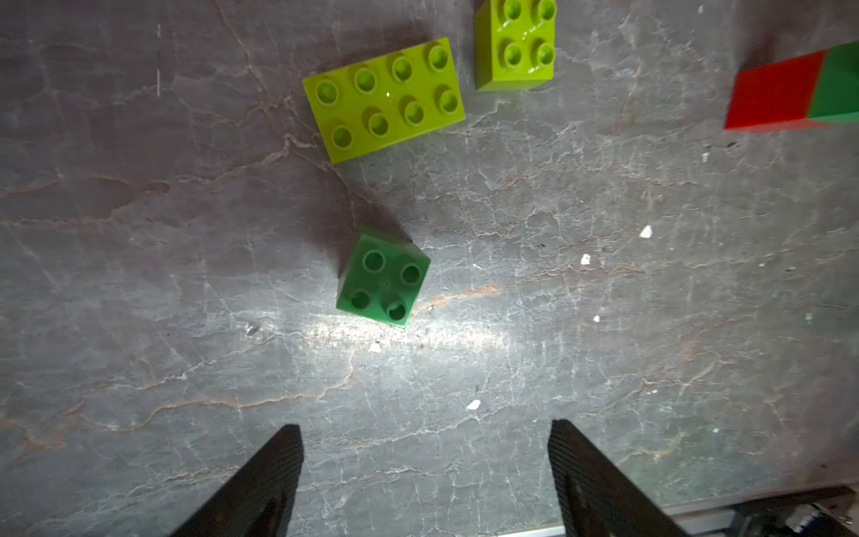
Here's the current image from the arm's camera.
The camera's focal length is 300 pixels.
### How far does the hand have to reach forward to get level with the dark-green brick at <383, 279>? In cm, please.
4.7

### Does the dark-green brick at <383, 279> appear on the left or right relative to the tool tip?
left

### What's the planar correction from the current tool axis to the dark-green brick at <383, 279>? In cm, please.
1.8 to the left, 2.7 up

